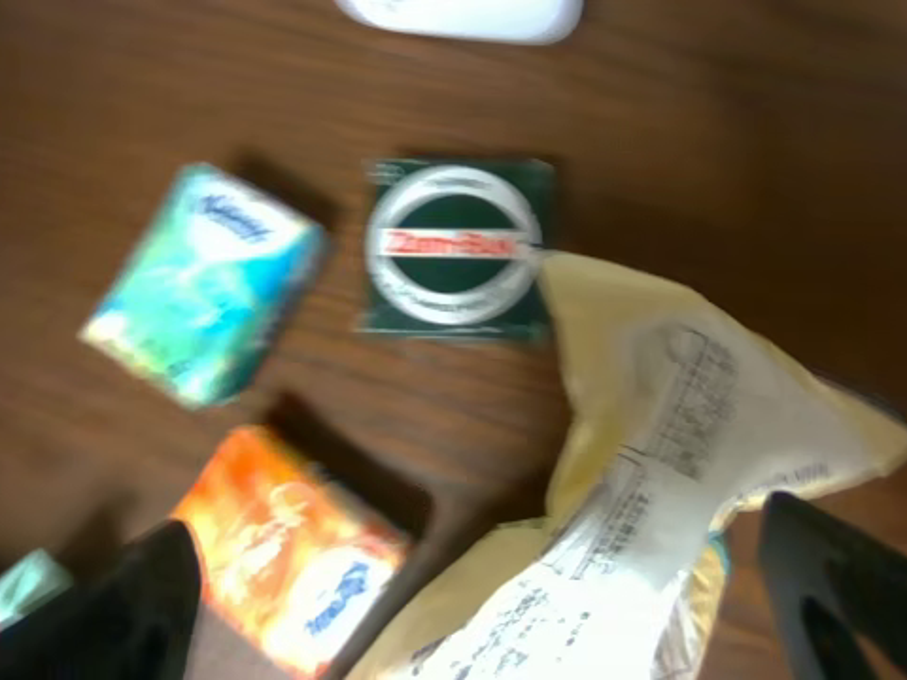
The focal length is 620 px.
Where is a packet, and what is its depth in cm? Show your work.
Location: (301, 554)
Endpoints: (195, 486), (362, 617)
Apparent span = sqrt((362 - 195)**2 + (617 - 486)**2) = 212 px
Actual span ~ 7.0 cm
Distance from the camera = focal length * actual span / apparent span = 620 * 7.0 / 212 = 20.5 cm
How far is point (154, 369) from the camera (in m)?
0.209
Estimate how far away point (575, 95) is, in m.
0.239
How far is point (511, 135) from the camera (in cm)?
23.9
